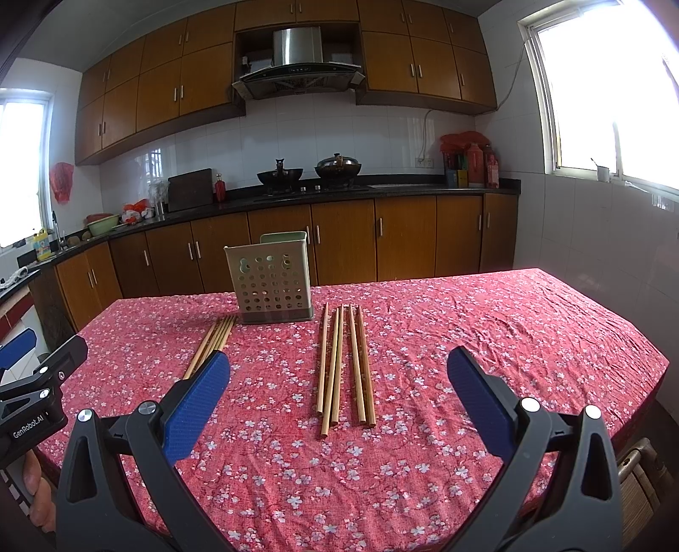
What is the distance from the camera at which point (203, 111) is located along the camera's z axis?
4.443ft

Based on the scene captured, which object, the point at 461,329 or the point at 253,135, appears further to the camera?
the point at 253,135

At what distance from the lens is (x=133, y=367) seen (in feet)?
1.00

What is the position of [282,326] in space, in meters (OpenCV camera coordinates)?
(-0.096, 0.086, 0.432)

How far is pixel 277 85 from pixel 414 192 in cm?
121.6

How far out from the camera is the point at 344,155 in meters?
1.91

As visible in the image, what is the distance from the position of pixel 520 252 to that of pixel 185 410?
218.5cm

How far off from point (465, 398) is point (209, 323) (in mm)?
465

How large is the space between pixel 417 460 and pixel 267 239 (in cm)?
40.0

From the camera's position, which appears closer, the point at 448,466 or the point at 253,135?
the point at 448,466

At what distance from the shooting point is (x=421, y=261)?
1.68 m

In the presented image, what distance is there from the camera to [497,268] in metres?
1.77

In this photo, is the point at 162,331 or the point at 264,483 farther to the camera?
the point at 162,331

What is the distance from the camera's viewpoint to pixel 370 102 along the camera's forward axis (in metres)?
1.71

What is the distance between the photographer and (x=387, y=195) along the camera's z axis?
1502mm

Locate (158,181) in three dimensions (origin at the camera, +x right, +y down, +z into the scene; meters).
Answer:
(-1.499, -0.783, 1.696)

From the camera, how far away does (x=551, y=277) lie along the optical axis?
0.53 meters

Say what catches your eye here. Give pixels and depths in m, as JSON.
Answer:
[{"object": "red flowered cloth", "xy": [488, 340], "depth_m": 0.341}, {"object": "pale green perforated utensil holder", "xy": [272, 280], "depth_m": 0.413}]
